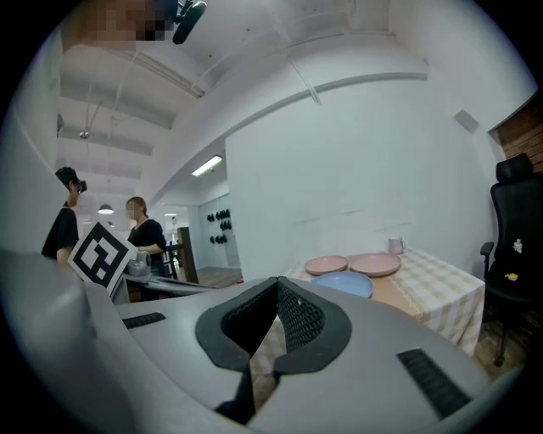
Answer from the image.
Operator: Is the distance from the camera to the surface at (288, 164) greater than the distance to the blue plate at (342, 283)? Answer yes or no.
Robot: yes
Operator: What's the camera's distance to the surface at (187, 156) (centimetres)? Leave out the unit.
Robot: 159.3
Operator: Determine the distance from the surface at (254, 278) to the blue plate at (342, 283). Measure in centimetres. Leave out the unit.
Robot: 84.5
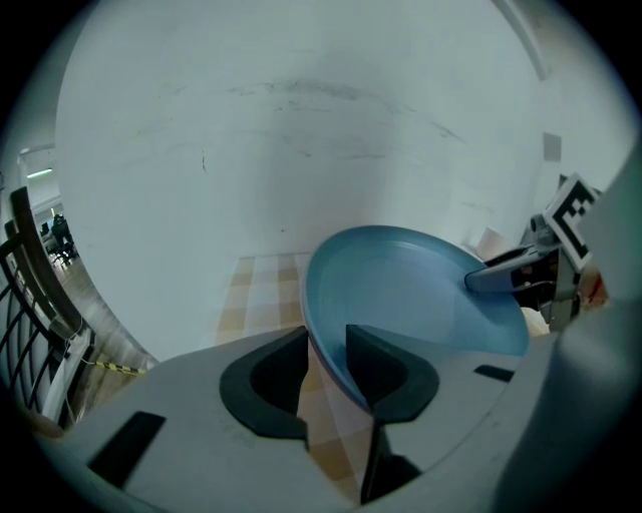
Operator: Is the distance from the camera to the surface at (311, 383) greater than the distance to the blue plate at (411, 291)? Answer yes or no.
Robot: no
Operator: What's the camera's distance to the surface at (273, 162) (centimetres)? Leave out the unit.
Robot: 20.2
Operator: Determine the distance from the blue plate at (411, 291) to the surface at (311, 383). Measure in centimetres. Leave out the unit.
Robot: 14.0
